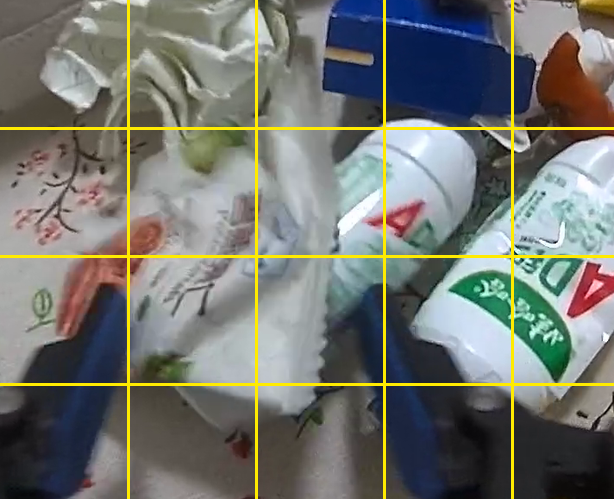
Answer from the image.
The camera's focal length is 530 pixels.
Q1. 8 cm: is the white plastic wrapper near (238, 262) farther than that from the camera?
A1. Yes.

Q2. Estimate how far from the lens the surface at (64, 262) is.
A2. Looks like 16.4 cm.

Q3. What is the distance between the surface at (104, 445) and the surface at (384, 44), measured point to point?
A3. I'd say 14.1 cm.

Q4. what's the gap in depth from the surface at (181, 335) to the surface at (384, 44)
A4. The surface at (384, 44) is 3.1 cm farther back.

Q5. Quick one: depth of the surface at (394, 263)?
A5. 13.2 cm from the camera.

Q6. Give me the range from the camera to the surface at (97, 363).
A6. It's about 9.2 cm away.

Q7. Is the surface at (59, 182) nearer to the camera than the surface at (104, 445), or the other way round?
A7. That would be the surface at (104, 445).

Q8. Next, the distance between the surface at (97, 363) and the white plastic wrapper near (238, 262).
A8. Just about 3.9 cm.

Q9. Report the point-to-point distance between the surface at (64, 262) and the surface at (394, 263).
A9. Estimated: 10.7 cm.

